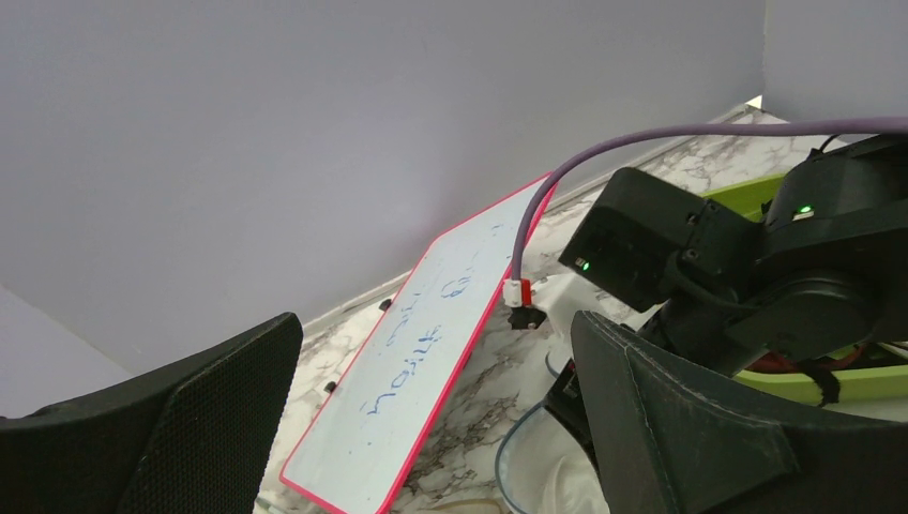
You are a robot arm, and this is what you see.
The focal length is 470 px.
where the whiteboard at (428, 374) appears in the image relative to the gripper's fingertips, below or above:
Below
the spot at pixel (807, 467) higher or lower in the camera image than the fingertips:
Lower
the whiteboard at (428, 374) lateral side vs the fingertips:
Left
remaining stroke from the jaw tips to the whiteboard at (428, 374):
5 in
